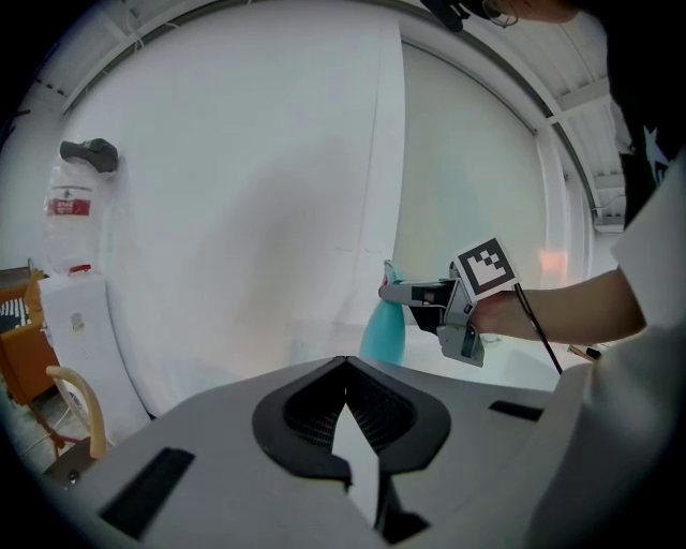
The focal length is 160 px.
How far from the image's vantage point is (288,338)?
15.87 inches

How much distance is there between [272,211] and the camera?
36.2 cm

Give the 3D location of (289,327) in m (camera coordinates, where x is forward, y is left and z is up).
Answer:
(0.403, 0.141, -0.143)

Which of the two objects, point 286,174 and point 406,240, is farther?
point 406,240

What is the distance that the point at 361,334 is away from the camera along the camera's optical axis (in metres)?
0.420

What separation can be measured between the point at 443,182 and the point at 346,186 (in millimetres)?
512

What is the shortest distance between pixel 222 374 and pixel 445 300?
62.3cm

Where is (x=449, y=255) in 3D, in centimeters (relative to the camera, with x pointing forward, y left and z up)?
(63.5, -46.6, 7.9)

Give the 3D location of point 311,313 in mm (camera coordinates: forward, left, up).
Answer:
(407, 83, -104)

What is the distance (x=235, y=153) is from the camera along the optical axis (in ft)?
1.067

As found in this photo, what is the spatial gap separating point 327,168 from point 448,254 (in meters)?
0.597

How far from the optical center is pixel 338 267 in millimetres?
401

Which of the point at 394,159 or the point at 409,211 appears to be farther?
the point at 409,211

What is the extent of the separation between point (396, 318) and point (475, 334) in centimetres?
12.1

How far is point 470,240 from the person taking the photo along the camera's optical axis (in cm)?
64.4

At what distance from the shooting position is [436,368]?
0.361 metres

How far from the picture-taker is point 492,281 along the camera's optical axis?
0.467 ft

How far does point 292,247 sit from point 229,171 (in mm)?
273

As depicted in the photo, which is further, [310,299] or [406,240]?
[406,240]

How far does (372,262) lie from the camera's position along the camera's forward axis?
411mm

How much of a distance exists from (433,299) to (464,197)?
2.390ft
